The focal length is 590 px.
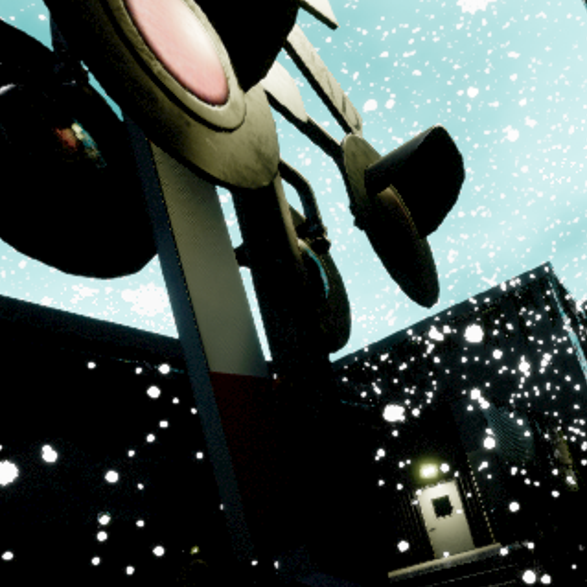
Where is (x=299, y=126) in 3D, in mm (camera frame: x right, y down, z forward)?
(44, -625, 2486)

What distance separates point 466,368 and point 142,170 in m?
37.0

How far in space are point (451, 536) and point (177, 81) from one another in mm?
20085

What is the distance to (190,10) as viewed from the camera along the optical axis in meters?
1.72

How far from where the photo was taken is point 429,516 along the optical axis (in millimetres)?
19254

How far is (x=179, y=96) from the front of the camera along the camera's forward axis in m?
1.46

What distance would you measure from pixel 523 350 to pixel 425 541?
18.9 meters

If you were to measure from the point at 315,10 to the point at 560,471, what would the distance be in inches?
1154

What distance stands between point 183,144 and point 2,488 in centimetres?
1538

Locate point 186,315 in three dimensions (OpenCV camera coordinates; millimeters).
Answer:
(-253, 69, 1520)

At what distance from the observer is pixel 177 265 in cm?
157

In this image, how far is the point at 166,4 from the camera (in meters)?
1.57

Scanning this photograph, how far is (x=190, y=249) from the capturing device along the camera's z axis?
5.36ft

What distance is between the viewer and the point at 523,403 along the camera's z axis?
111 feet

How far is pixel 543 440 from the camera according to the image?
2524cm

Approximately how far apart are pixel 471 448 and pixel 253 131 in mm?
19008

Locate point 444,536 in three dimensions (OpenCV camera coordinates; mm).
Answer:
(5237, 8422, 18750)

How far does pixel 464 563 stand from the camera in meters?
12.0
